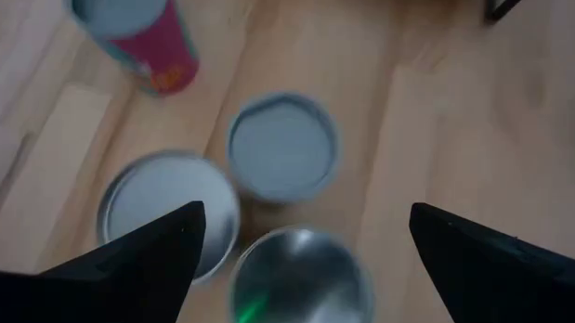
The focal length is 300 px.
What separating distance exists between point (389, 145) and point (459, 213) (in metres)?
0.081

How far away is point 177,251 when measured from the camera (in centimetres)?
8.1

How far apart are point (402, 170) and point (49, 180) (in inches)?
11.37

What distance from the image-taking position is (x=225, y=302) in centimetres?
22.5

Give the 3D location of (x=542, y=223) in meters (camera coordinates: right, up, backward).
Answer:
(0.218, -0.053, -0.254)

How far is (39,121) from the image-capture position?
247 mm

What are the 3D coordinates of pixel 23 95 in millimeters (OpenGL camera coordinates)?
(-223, 56, -251)

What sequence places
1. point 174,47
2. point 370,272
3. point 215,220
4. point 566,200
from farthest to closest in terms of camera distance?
1. point 566,200
2. point 370,272
3. point 174,47
4. point 215,220

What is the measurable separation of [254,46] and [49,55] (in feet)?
0.588

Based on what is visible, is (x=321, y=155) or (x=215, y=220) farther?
(x=321, y=155)

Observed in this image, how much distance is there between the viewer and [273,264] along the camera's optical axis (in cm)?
14.4

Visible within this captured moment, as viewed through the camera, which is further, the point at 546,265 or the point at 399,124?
the point at 399,124

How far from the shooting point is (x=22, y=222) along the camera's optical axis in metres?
0.229

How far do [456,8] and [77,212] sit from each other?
387mm

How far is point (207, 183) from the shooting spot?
14.7 cm

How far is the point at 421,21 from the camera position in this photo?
29.0cm

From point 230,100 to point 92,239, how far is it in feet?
0.509

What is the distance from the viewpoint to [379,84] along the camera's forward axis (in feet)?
0.894

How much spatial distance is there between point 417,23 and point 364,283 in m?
0.256

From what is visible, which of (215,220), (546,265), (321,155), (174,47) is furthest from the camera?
(174,47)

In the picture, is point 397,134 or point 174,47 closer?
point 174,47

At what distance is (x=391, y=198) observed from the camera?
9.85 inches

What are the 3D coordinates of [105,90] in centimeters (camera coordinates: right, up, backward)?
(-15.6, 6.1, -25.6)
